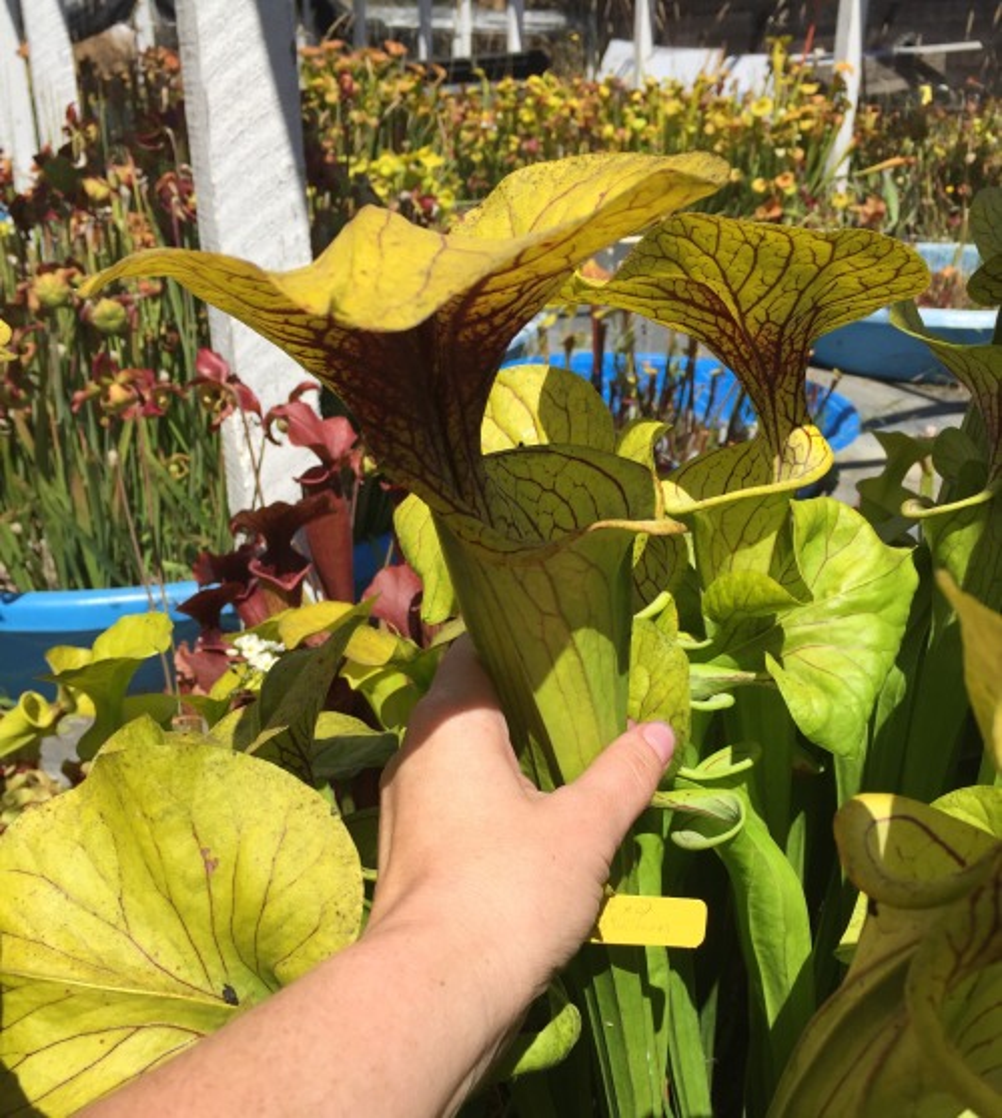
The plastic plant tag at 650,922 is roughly 0.016 metres across.
